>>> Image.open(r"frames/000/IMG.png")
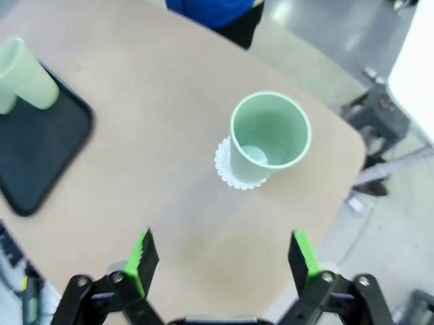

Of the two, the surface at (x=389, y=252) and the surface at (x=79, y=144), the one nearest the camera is the surface at (x=79, y=144).
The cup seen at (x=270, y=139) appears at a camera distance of 0.353 m.
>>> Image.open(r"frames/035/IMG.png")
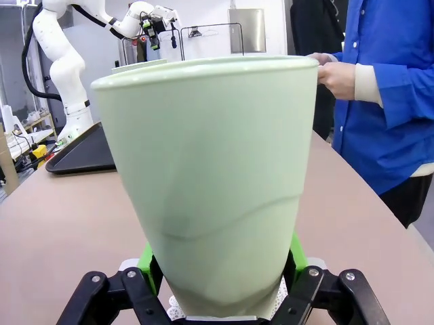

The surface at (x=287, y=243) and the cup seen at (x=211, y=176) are 0.053 m apart.
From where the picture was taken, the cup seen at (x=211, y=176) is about 0.066 m away.
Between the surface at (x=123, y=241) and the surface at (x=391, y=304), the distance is 0.252 m.
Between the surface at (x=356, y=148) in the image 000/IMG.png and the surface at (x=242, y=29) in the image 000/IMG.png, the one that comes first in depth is the surface at (x=356, y=148) in the image 000/IMG.png.
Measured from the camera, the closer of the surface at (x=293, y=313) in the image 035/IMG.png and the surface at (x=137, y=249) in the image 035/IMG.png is the surface at (x=293, y=313) in the image 035/IMG.png.
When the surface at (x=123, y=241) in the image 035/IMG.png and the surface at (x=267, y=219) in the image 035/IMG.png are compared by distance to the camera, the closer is the surface at (x=267, y=219) in the image 035/IMG.png.
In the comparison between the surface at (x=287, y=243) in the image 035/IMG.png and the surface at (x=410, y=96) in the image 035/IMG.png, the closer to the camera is the surface at (x=287, y=243) in the image 035/IMG.png.
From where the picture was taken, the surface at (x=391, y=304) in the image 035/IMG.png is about 0.132 m away.
